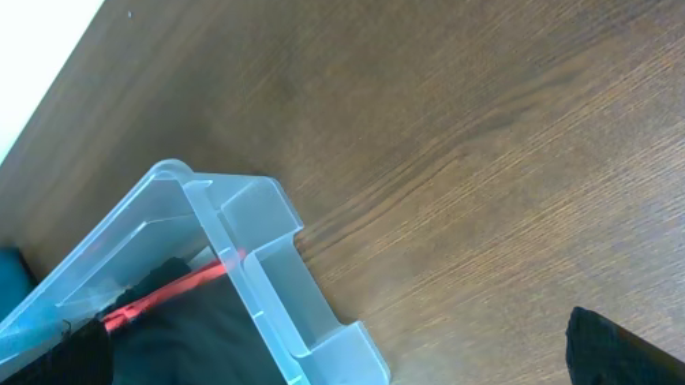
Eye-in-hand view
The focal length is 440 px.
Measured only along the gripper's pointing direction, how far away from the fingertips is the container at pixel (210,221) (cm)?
Approximately 20.5 centimeters.
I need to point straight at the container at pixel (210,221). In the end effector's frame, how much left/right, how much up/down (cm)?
The alignment correction needed for the container at pixel (210,221) in the tool frame is 8.1 centimeters to the left and 8.9 centimeters down.
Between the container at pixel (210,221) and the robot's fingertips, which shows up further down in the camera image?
In the camera image, the robot's fingertips appear further down.
